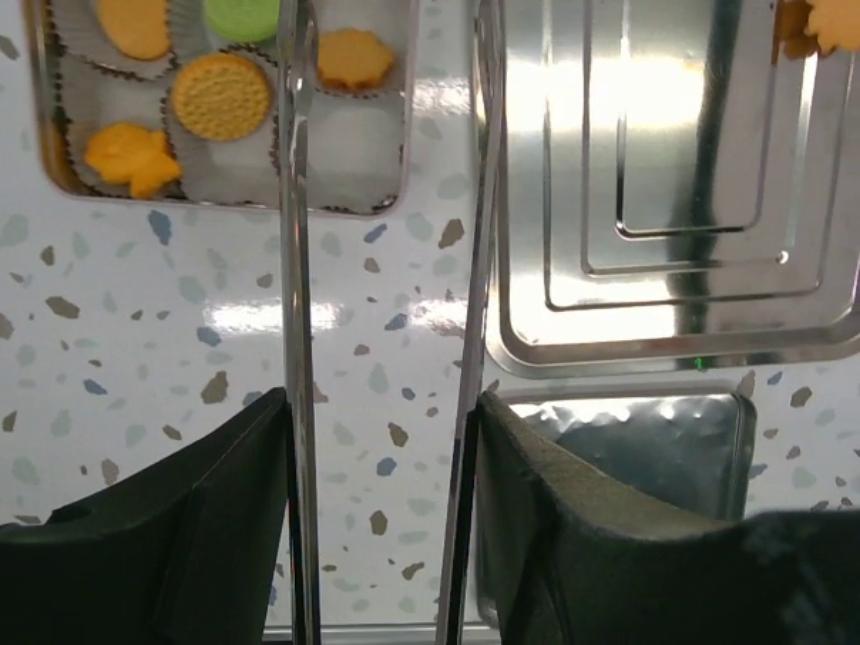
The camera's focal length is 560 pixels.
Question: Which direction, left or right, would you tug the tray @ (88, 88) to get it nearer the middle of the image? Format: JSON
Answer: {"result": "right"}

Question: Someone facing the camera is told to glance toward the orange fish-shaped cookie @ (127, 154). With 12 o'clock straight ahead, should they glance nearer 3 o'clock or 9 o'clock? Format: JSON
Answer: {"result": "3 o'clock"}

